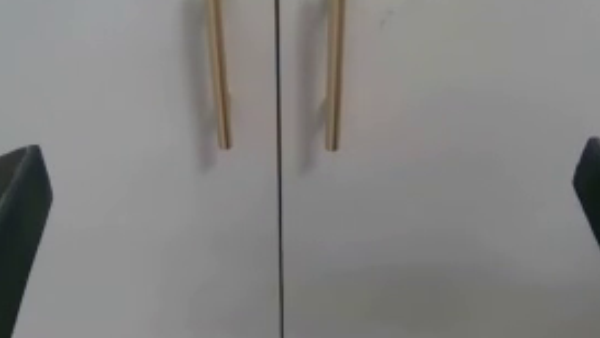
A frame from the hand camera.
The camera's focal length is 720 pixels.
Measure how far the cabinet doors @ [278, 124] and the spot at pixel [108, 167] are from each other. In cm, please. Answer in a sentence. The direct distance between the cabinet doors @ [278, 124] and the spot at pixel [108, 167] works out to 13.8 centimetres.
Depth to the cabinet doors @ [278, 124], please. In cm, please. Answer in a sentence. In camera coordinates, the cabinet doors @ [278, 124] have a depth of 53.4 centimetres.
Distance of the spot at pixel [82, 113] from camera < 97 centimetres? yes
